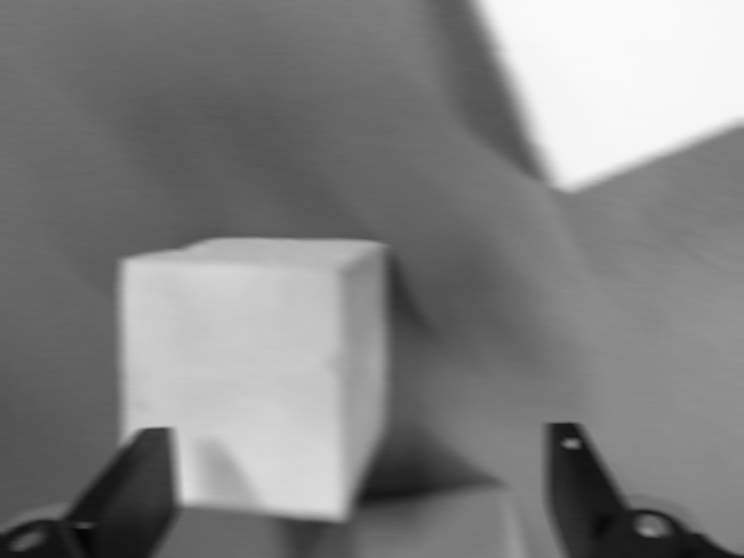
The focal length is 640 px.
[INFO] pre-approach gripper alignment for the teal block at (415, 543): 0.014 meters to the right and 0.042 meters down
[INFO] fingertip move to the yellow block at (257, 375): 0.024 meters to the left, 0.021 meters up and 0.013 meters back
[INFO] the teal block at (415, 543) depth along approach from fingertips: 0.016 meters
